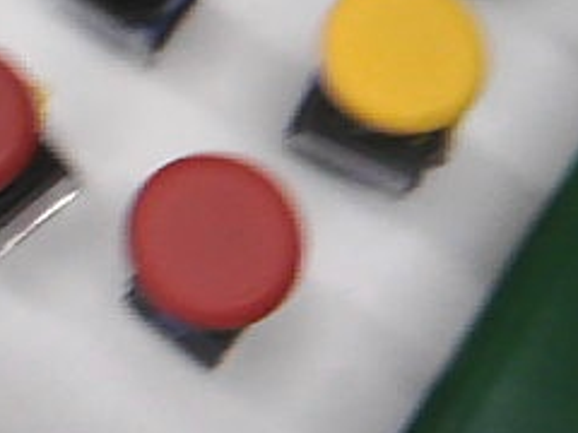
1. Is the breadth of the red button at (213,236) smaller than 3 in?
yes
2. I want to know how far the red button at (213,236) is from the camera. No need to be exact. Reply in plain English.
From the lens, the red button at (213,236) is about 25 cm away.
